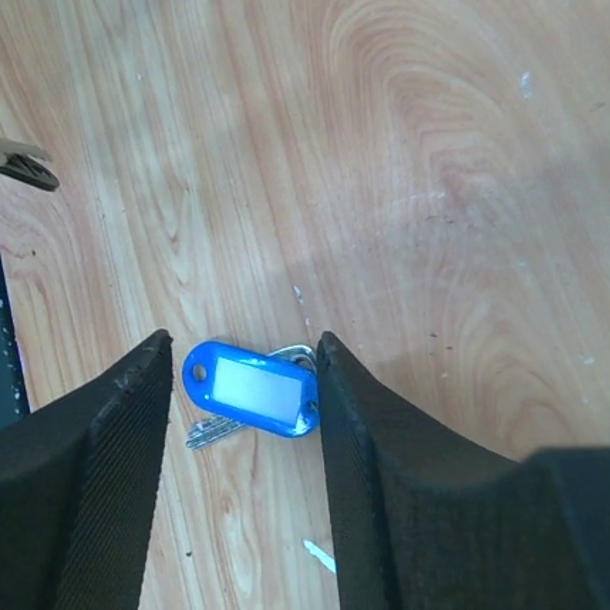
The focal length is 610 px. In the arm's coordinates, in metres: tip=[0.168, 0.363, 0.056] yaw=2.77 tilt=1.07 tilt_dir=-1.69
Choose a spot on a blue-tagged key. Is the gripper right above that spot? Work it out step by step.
Blue-tagged key: pixel (253, 388)
Where the gripper would land: (302, 347)
Offset right in the image ≈ -0.014 m
Offset up in the image ≈ -0.013 m
Image right, in the arm's axes = (cos(yaw), sin(yaw)) = (cos(2.77), sin(2.77)) = (-0.932, 0.363)
Image up, in the arm's axes = (-sin(yaw), cos(yaw)) = (-0.363, -0.932)
Move = offset right * image right + offset up * image up = -0.014 * (-0.932, 0.363) + (-0.013) * (-0.363, -0.932) = (0.018, 0.007) m
Target = tip + move = (0.168, 0.363) + (0.018, 0.007) = (0.186, 0.370) m
Distance to move = sqrt(0.018^2 + 0.007^2) = 0.019 m
Lined up (within 0.02 m)? 0.019 < 0.02, so yes
